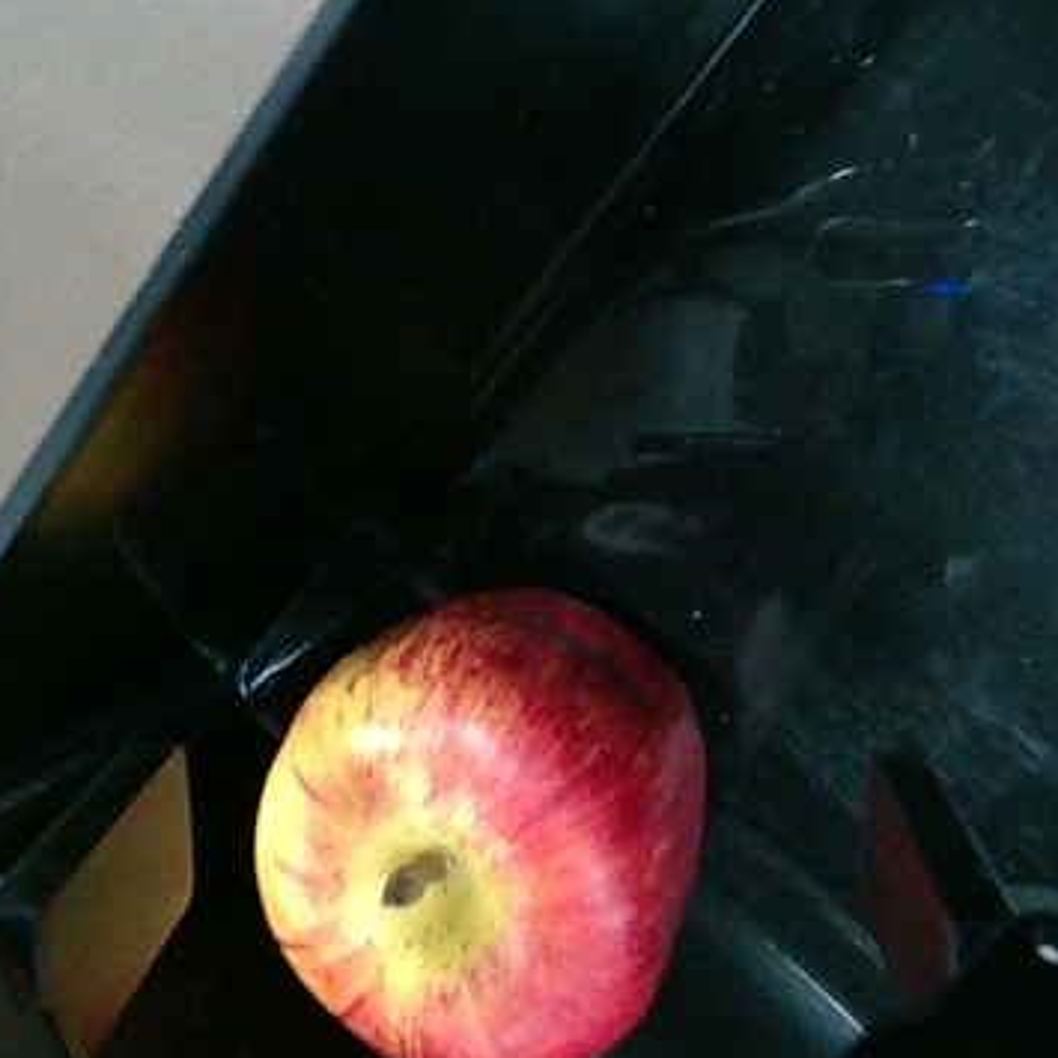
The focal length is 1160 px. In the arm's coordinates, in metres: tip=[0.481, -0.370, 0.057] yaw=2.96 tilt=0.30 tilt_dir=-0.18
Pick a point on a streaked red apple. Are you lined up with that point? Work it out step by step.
Streaked red apple: at (481, 832)
Going straight down, the gripper lands at: (528, 820)
Error right in the image ≈ -0.006 m
Error up in the image ≈ -0.002 m
Image right, in the arm's axes = (cos(yaw), sin(yaw)) = (cos(2.96), sin(2.96)) = (-0.984, 0.181)
Image up, in the arm's axes = (-sin(yaw), cos(yaw)) = (-0.181, -0.984)
Move = error right × image right + error up × image up = -0.006 × (-0.984, 0.181) + (-0.002) × (-0.181, -0.984) = (0.006, 0.001) m
Target = tip + move = (0.481, -0.370) + (0.006, 0.001) = (0.487, -0.369) m
Length of the move = √(0.006² + 0.001²) = 0.006 m
Lined up (within 0.02 m)? 0.006 < 0.02, so yes
